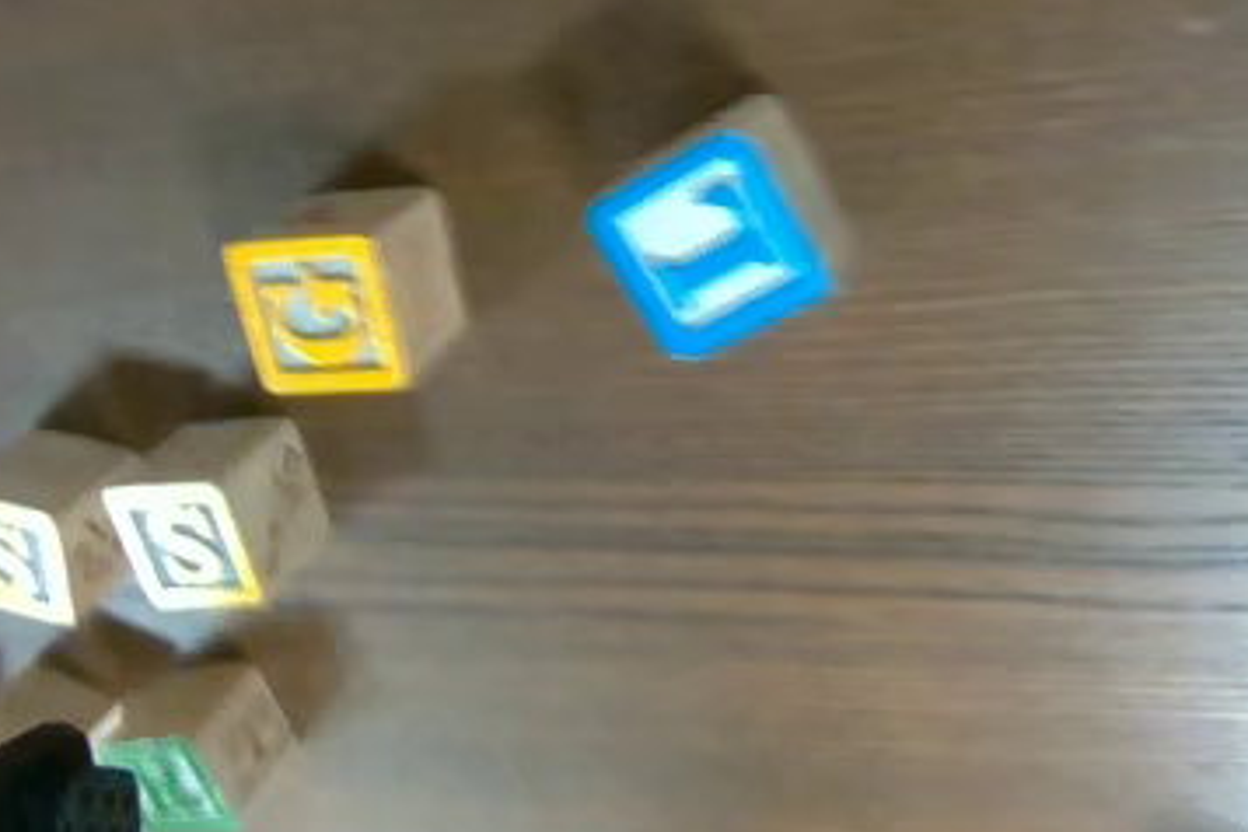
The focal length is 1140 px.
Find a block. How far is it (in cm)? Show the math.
Position in the image: (347, 281)
Edge pixels: (237, 314), (454, 276)
Size in pixels = √((454 - 237)² + (314 - 276)²) = 220 px
Actual size ≈ 4.1 cm
Distance = focal length · actual size / size in pixels = 1140 · 4.1 / 220 = 21.2 cm
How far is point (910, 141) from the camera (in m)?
0.199
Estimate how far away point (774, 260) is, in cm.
18.2
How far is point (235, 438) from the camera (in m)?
0.251
